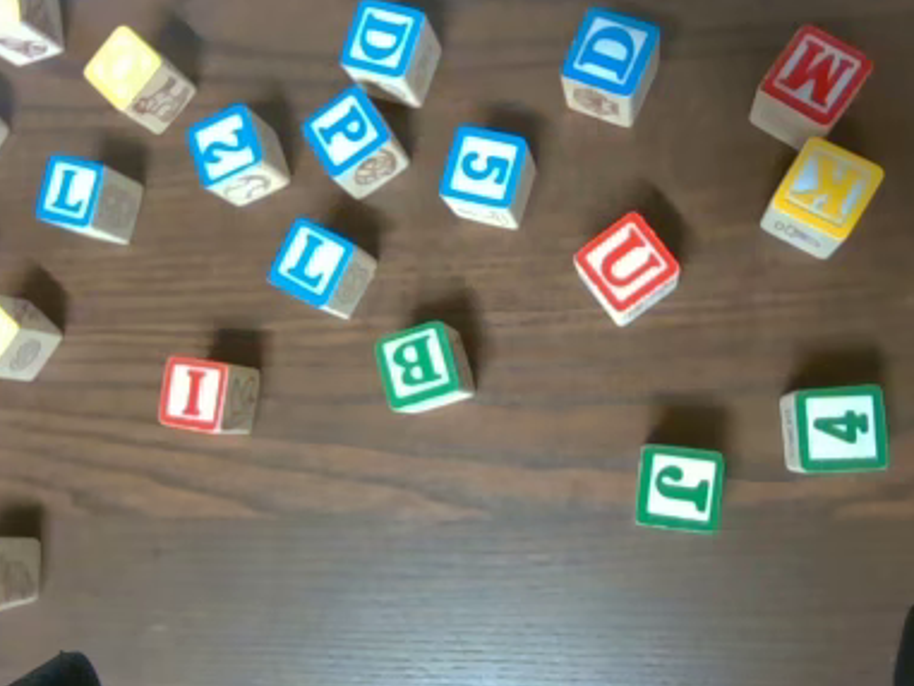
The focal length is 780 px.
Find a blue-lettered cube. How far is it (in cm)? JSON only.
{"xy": [612, 56], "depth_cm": 30.1}
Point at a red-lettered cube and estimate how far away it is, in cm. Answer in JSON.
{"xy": [629, 267], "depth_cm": 29.7}
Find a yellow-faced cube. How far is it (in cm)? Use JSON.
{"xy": [831, 183], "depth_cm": 28.4}
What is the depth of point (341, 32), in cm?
36.0
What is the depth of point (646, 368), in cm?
32.4
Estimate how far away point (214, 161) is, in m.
0.335
